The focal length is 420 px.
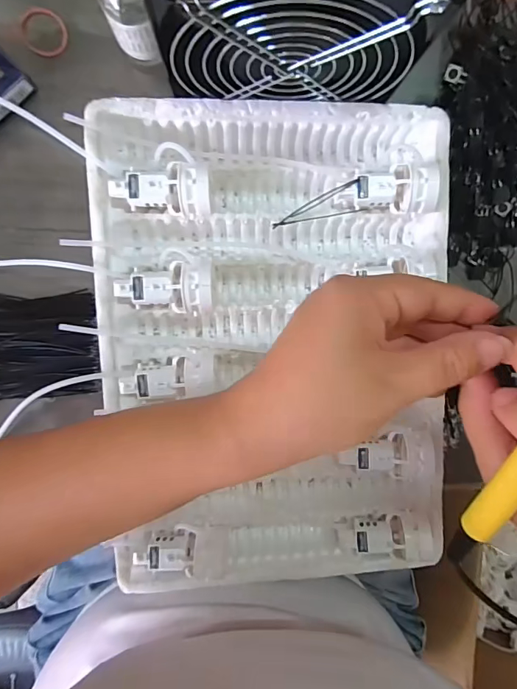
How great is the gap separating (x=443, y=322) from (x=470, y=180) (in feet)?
0.579

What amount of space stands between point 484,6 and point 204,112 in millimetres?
227

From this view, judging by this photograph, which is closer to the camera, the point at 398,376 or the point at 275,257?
the point at 398,376

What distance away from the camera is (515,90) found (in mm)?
301

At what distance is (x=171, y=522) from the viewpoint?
33.5cm

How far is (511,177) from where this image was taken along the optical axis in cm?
31.5

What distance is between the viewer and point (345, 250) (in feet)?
1.080

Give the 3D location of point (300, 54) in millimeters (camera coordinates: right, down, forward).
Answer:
(25, -163, 230)

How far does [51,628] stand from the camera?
0.447 metres

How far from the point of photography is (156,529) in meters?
0.328

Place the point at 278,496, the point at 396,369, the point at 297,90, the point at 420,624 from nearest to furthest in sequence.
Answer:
the point at 396,369 → the point at 297,90 → the point at 278,496 → the point at 420,624

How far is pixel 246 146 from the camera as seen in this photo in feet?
1.030

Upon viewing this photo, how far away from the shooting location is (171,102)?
27.4cm

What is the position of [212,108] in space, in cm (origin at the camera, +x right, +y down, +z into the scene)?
(-2.9, -15.6, 27.6)

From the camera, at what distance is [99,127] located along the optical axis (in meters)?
0.278

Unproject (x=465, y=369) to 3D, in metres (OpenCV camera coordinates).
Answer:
(0.094, 0.011, 0.184)

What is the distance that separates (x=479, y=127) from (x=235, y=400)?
28.7cm

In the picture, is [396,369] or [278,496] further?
[278,496]

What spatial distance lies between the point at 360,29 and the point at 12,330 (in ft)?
0.991

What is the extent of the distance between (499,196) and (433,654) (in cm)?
50.9

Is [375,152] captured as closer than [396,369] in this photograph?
No

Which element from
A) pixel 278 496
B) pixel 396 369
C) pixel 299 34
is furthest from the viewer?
pixel 278 496
